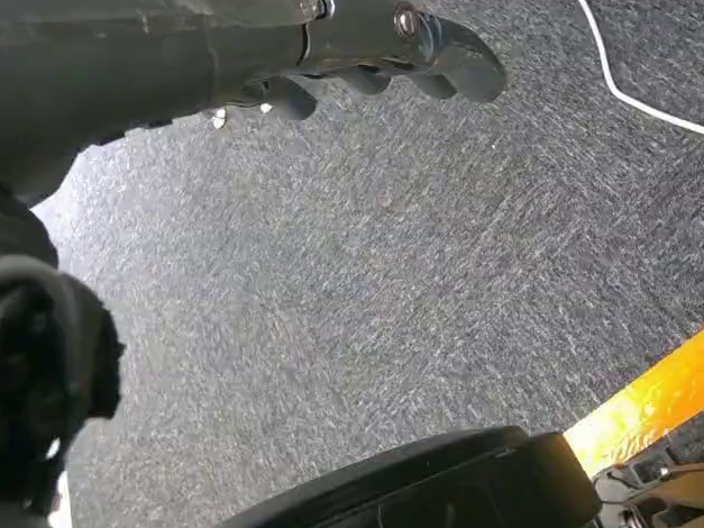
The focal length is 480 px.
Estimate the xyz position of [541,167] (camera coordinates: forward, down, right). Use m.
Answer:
(0.569, -0.117, 0.232)

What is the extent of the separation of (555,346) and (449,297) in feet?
0.51

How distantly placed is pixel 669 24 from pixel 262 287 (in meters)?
0.74

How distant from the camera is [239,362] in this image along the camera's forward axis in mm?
956

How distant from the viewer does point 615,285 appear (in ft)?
1.60

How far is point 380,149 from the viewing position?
2.519 ft

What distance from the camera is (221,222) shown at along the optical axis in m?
1.07

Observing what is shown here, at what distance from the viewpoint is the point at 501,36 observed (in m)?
0.64

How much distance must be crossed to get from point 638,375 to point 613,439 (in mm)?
71

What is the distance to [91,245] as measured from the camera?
5.321ft

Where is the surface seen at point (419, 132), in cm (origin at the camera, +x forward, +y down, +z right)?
(71.7, -19.8, 10.2)

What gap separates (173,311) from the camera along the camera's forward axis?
1.17m

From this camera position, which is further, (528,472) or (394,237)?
(394,237)

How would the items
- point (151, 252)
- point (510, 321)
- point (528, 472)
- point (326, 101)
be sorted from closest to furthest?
point (528, 472), point (510, 321), point (326, 101), point (151, 252)

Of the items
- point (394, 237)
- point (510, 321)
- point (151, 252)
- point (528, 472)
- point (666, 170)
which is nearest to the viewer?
point (528, 472)

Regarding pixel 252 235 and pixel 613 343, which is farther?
pixel 252 235

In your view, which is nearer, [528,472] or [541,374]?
[528,472]

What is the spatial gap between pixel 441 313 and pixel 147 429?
87.0 centimetres

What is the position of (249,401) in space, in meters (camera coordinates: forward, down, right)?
(0.922, 0.259, -0.190)

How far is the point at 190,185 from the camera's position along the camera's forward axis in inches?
47.32

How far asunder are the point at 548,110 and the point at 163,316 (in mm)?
985

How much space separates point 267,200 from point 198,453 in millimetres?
541

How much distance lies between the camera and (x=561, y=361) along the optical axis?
51.8 centimetres
